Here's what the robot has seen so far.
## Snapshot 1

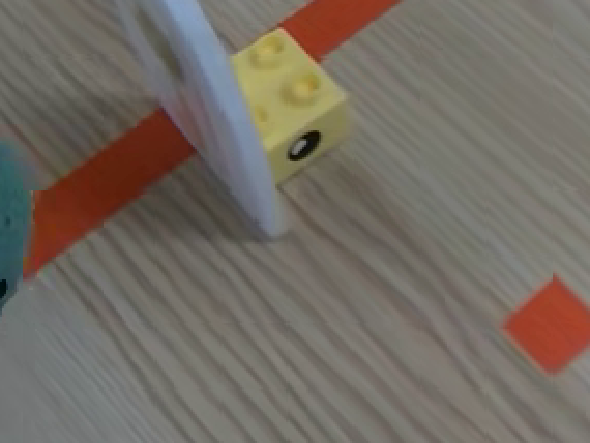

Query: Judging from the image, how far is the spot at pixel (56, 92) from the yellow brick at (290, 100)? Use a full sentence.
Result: The vector from the spot at pixel (56, 92) to the yellow brick at (290, 100) has a length of 8.0 cm.
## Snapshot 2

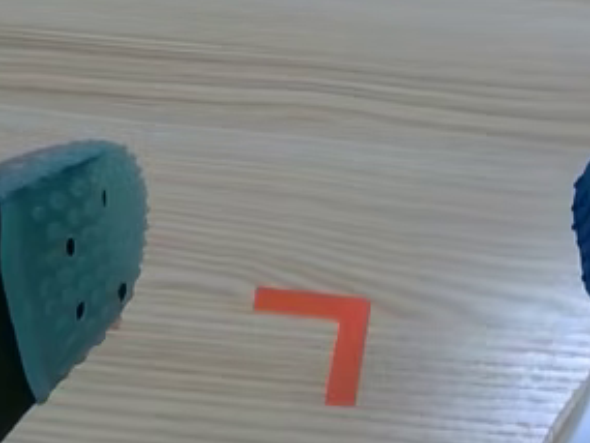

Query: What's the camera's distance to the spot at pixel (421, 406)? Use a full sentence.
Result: Along the camera's viewing axis, the spot at pixel (421, 406) is 27.9 cm out.
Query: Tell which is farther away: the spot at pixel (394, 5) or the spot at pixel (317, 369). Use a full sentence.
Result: Ranking the spot at pixel (394, 5) and the spot at pixel (317, 369) by depth, the farther comes out as the spot at pixel (394, 5).
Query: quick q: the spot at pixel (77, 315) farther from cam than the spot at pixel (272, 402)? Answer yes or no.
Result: no
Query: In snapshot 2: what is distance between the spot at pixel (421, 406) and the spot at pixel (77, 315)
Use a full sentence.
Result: Measured in 3D, the distance from the spot at pixel (421, 406) to the spot at pixel (77, 315) is 17.6 cm.
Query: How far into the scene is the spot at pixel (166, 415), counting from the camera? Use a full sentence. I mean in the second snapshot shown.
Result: The distance from the camera to the spot at pixel (166, 415) is 28.9 cm.
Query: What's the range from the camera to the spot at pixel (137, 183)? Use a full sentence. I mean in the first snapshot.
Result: The spot at pixel (137, 183) appears at a camera distance of 23.6 cm.
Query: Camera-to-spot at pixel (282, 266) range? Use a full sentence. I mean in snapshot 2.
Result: The spot at pixel (282, 266) has a depth from the camera of 31.2 cm.
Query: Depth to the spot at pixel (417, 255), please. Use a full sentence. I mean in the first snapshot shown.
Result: Measured from the camera, the spot at pixel (417, 255) is 21.3 cm away.
